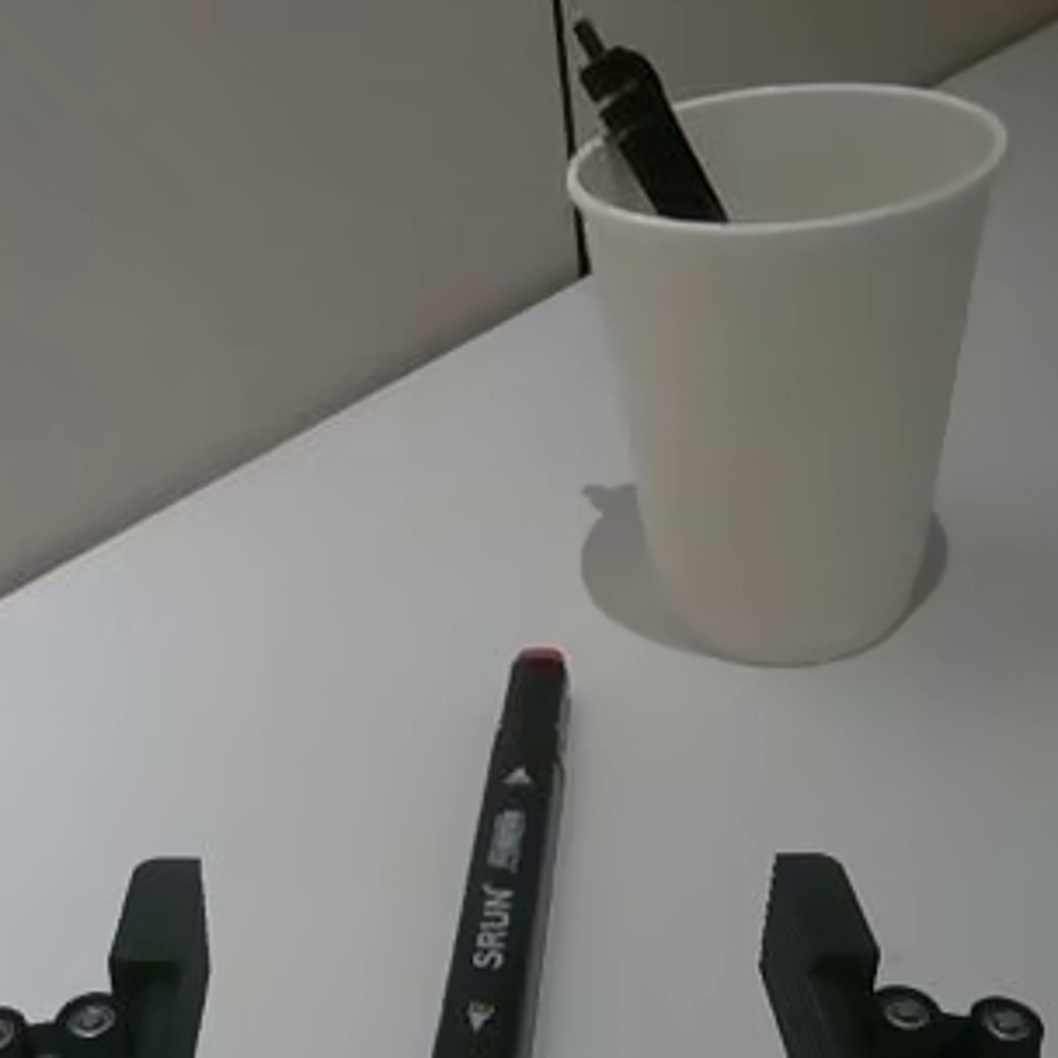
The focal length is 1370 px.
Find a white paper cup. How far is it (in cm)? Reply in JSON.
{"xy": [784, 335], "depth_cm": 26.7}
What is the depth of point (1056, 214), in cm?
51.6
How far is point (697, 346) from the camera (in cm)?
27.6
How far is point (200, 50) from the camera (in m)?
0.394
